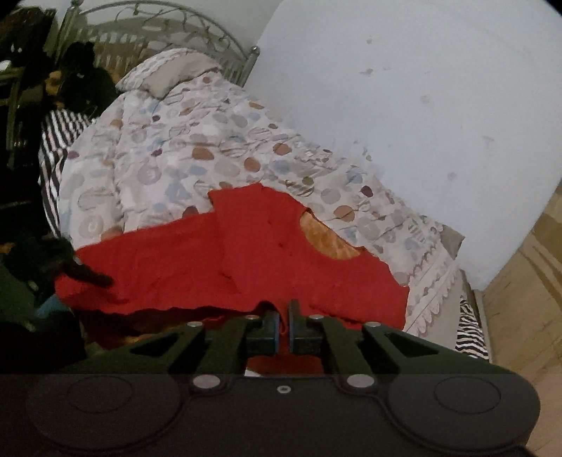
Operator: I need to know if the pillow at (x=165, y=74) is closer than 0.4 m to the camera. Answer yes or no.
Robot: No
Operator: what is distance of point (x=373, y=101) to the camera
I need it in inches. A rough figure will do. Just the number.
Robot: 55
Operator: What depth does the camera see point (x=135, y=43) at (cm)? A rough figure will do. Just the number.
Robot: 100
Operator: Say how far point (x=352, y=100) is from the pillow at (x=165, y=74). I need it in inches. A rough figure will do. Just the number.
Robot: 44
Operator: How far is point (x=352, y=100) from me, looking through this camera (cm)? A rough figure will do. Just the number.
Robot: 145
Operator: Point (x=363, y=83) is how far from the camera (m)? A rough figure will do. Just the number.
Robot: 1.38
